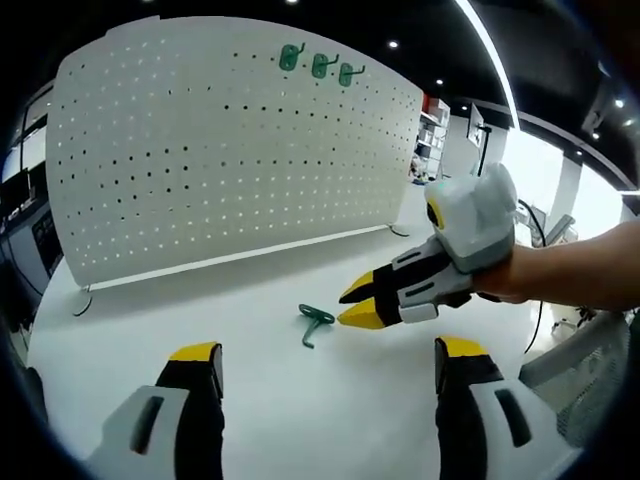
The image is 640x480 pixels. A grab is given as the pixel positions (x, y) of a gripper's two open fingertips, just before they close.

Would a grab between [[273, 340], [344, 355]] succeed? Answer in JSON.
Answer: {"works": false, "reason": "misses"}

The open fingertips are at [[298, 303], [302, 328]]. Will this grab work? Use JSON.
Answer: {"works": true}

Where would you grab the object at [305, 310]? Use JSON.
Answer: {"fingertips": [[283, 312], [347, 324]]}

